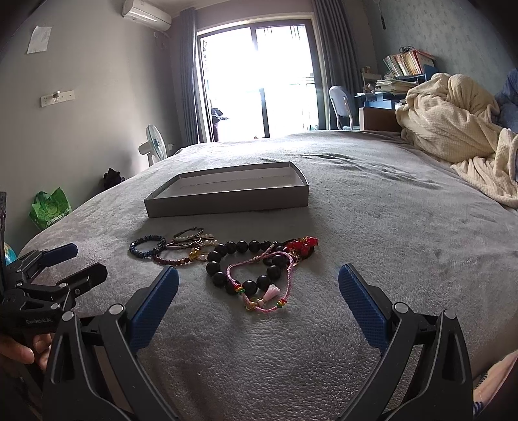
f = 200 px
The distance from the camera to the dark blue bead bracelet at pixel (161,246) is 24.0 cm.
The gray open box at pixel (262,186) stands 3.6 cm high.
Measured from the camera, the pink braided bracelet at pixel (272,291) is 16.4 cm away.
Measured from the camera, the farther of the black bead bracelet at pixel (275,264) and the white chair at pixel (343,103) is the white chair.
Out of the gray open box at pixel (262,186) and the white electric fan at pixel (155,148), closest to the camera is the gray open box.
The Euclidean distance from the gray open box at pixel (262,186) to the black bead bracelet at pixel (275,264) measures 25.8 cm.
